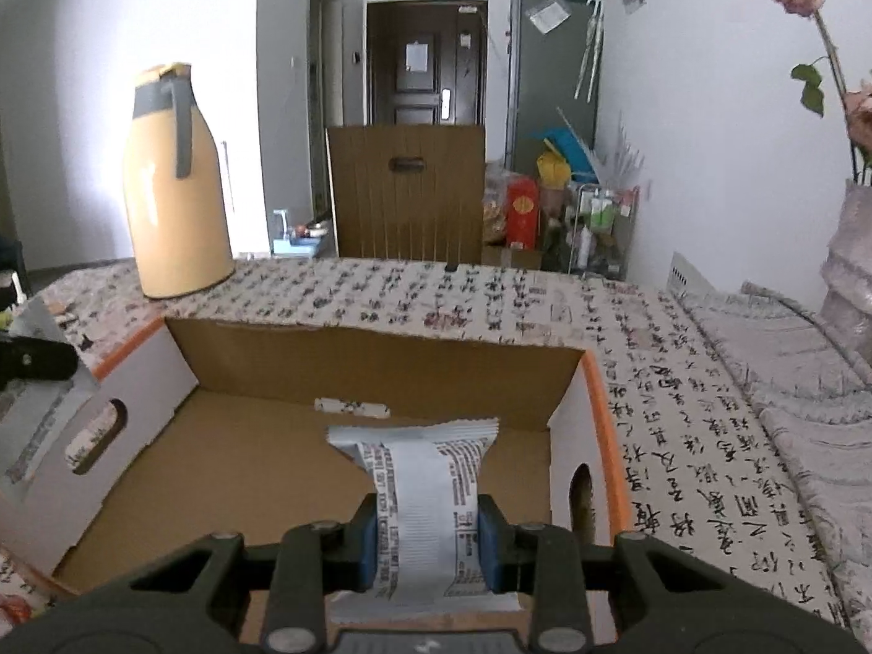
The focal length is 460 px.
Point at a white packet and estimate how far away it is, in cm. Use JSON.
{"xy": [426, 470], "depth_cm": 12.8}
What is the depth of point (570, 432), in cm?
27.1
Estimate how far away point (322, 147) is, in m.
3.190
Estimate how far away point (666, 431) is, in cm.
32.3
